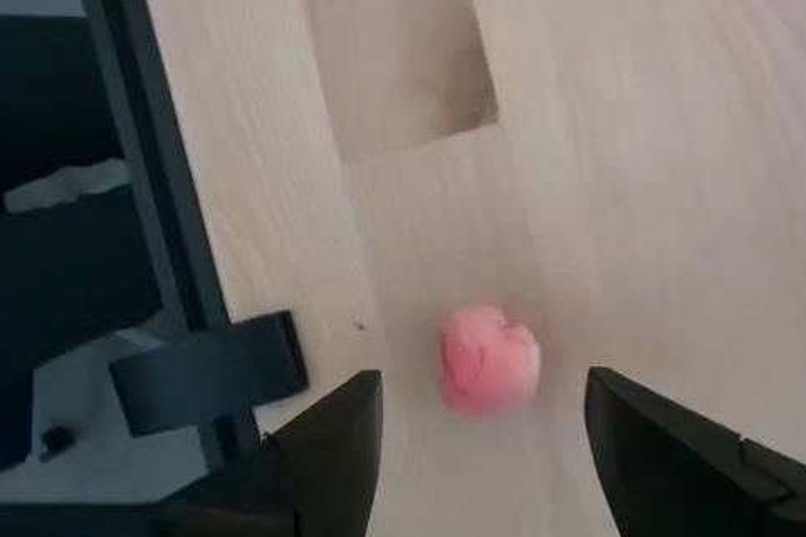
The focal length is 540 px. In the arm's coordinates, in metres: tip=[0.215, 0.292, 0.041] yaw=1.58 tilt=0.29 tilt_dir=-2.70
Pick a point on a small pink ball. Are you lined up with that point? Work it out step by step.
Small pink ball: at (489, 348)
Spot straight below the gripper: (485, 365)
Gap right in the image ≈ 0.001 m
Gap up in the image ≈ 0.004 m
Image right, in the arm's axes = (cos(yaw), sin(yaw)) = (cos(1.58), sin(1.58)) = (-0.009, 1.000)
Image up, in the arm's axes = (-sin(yaw), cos(yaw)) = (-1.000, -0.009)
Move = gap right · image right + gap up · image up = 0.001 · (-0.009, 1.000) + 0.004 · (-1.000, -0.009) = (-0.004, 0.001) m
Target = tip + move = (0.215, 0.292) + (-0.004, 0.001) = (0.211, 0.293) m
Length of the move = √((-0.004)² + 0.001²) = 0.004 m
Lined up (within 0.02 m)? 0.004 < 0.02, so yes
